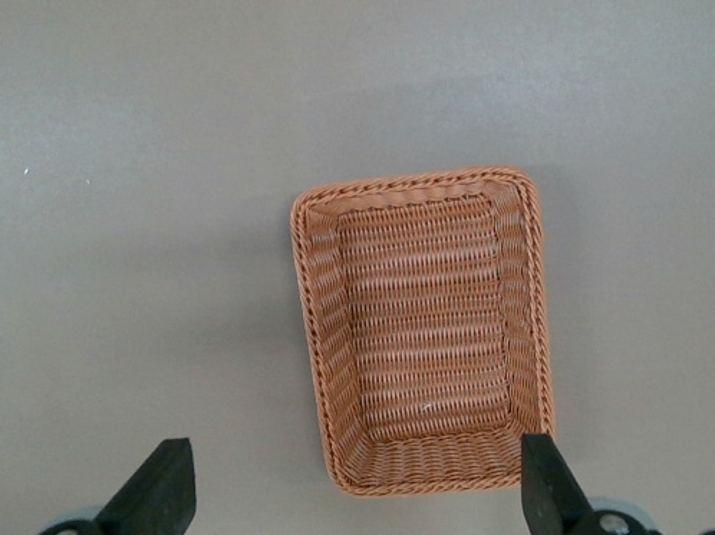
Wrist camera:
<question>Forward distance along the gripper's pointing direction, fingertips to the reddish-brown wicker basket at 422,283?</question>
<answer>44.5 centimetres</answer>
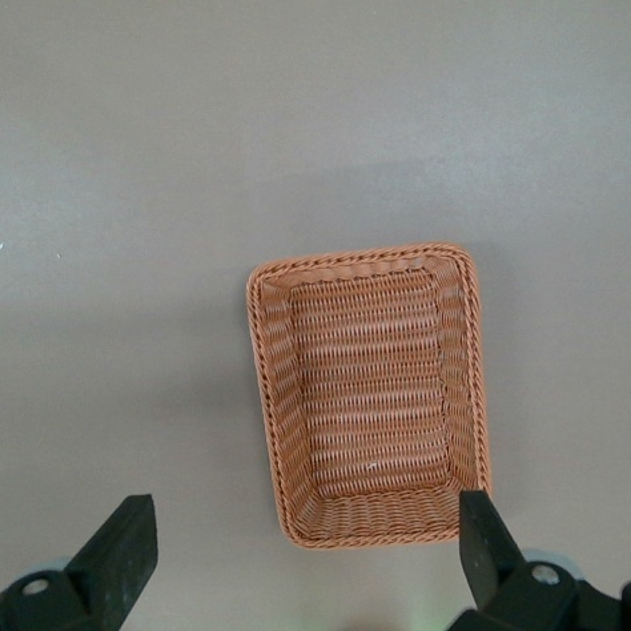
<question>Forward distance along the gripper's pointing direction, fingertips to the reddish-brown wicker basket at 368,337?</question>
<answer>44.4 centimetres</answer>
